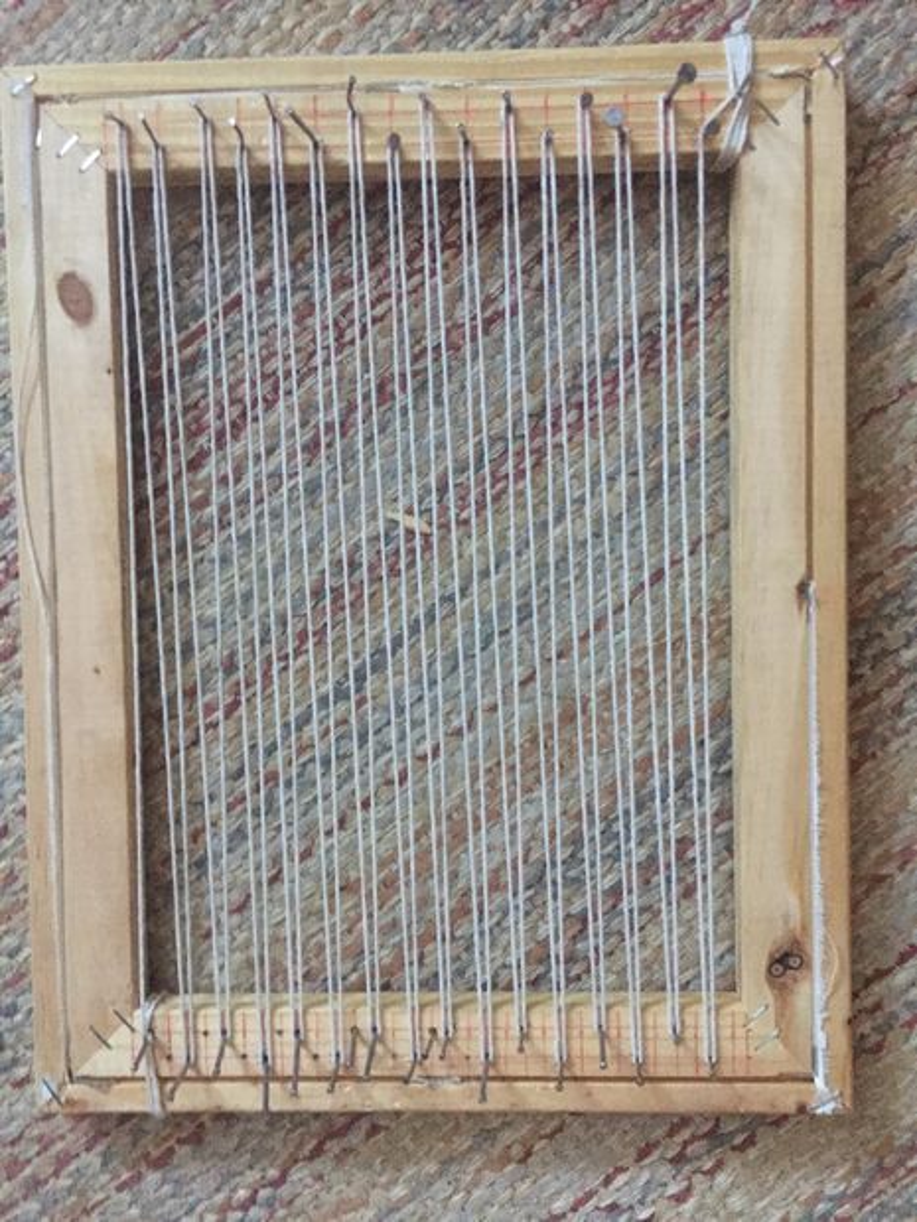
What's the camera depth reading for the wooden bottom rail located at (438, 1053)?
=> 77.8 cm.
What distance is there between the wooden bottom rail located at (438, 1053) and the spot at pixel (393, 915)?
=> Looks like 5.6 cm.
Looking at this photo, what's the depth of the spot at pixel (332, 509)?
=> The spot at pixel (332, 509) sits about 78.7 cm away.
Please report the distance between the lens and the spot at pixel (75, 460).
=> 77.2 cm, roughly.
What's the depth of the spot at pixel (397, 765) in this frame?
=> About 79.1 cm from the camera.
Quick one: depth of the spot at pixel (393, 915)?
=> Its depth is about 79.3 cm.
